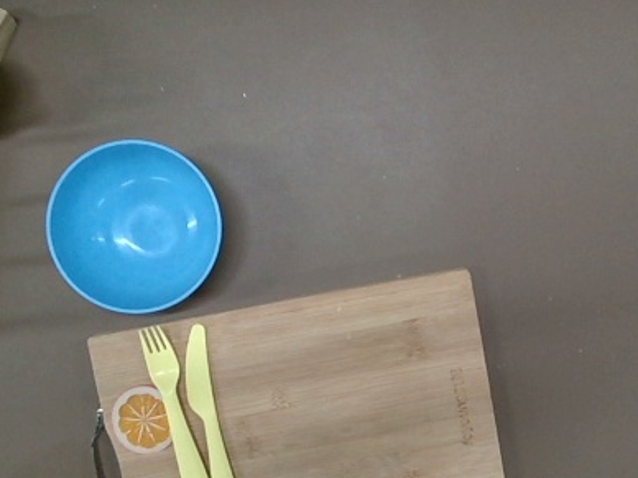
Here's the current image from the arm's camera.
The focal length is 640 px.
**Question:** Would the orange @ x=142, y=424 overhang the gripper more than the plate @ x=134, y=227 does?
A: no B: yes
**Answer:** A: no

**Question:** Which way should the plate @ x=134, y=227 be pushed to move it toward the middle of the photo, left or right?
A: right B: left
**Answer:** A: right

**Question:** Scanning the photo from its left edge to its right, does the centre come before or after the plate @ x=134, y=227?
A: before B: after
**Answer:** B: after

